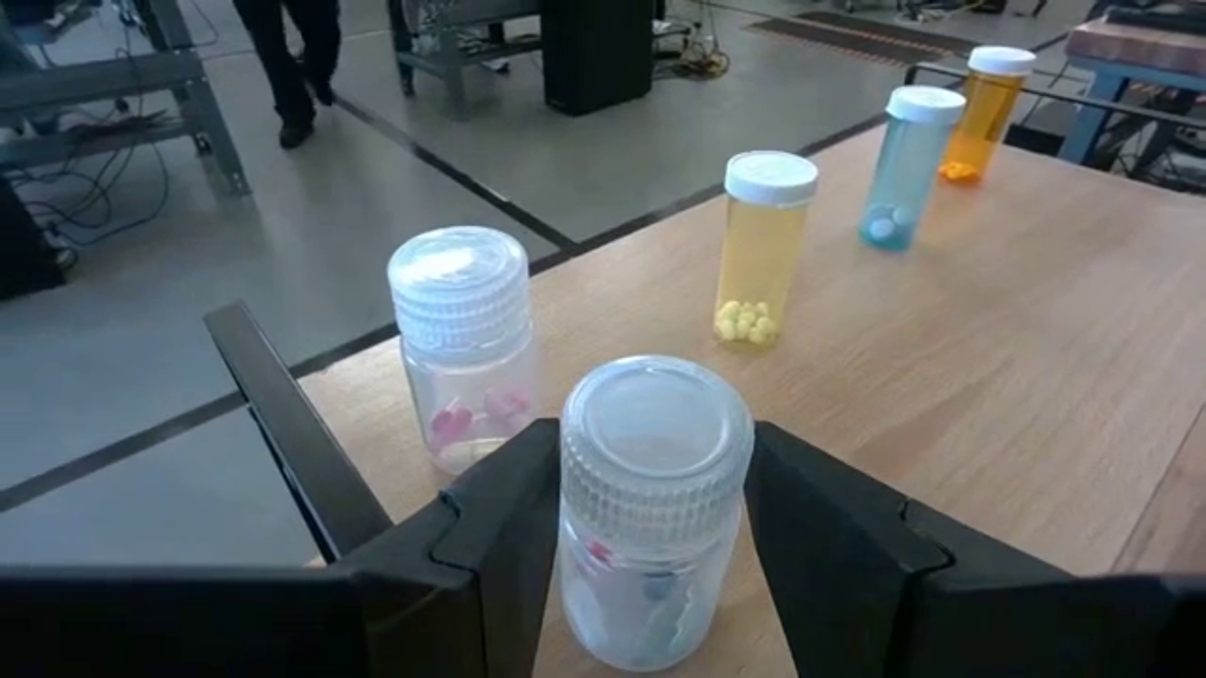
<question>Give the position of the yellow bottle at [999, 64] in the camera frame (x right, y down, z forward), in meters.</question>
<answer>(0.182, -0.129, 0.280)</answer>
